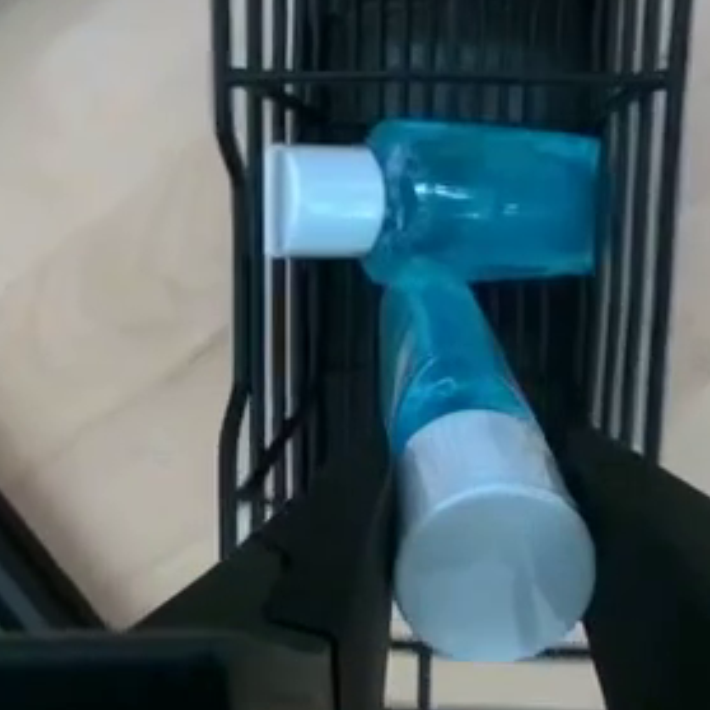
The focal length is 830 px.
[request] When rendering a z-buffer whose values increase with distance from the camera, which has the smaller value, the bottle @ (337, 192) or the white cap @ (497, 550)?
[reply] The white cap
[request] A rope from the camera is just long enough to reach the bottle @ (337, 192). Would it reach the white cap @ (497, 550) too?
[reply] Yes
[request] A crop window is centered on the bottle @ (337, 192). To re-center it on the white cap @ (497, 550), which way should it slide, left or right?
[reply] Right
[request] If a plate must go to the right of both the white cap @ (497, 550) and the bottle @ (337, 192) in the image, which one must it go beside, the white cap @ (497, 550) or the bottle @ (337, 192)?
[reply] The white cap
